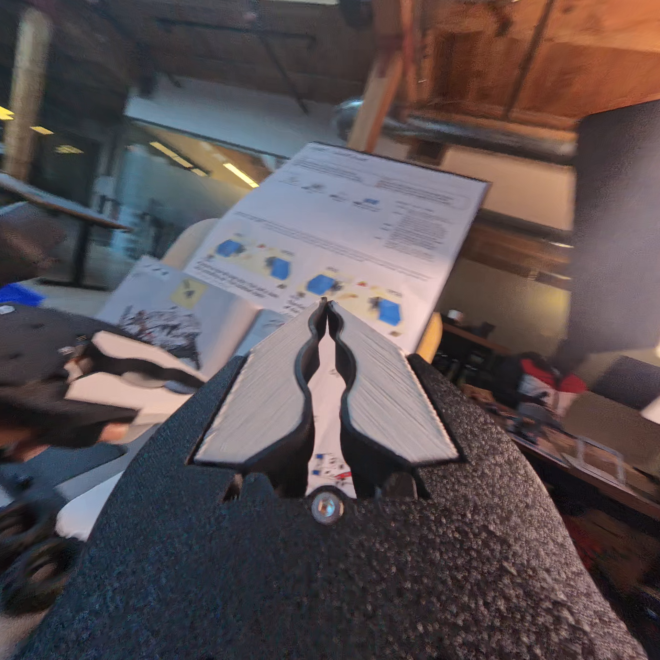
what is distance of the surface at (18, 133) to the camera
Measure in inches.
Looks like 147.3 inches.
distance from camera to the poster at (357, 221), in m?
That's 0.342 metres.
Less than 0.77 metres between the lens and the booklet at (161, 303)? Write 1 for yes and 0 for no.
1
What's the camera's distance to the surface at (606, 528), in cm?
I'd estimate 129.6 centimetres.
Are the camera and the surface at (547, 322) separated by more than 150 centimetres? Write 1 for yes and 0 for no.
1
